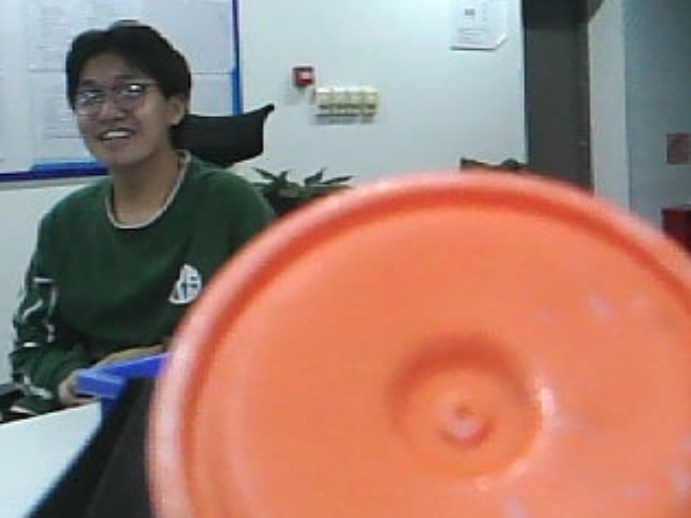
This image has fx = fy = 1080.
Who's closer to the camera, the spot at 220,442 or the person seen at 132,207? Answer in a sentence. Checking the spot at 220,442 against the person seen at 132,207, the one with less depth is the spot at 220,442.
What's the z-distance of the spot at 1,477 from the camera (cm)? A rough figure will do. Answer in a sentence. Measured from the camera, the spot at 1,477 is 124 cm away.
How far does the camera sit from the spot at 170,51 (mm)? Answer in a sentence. In this image, the depth of the spot at 170,51 is roughly 1837 mm.
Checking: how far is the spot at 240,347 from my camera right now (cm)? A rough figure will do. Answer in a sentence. The z-distance from the camera to the spot at 240,347 is 9 cm.
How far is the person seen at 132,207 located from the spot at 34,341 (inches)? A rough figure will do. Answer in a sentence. In the real scene, the person seen at 132,207 and the spot at 34,341 are separated by 12 in, point to point.
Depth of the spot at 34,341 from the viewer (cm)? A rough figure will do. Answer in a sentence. Seen from the camera, the spot at 34,341 lies at a depth of 199 cm.
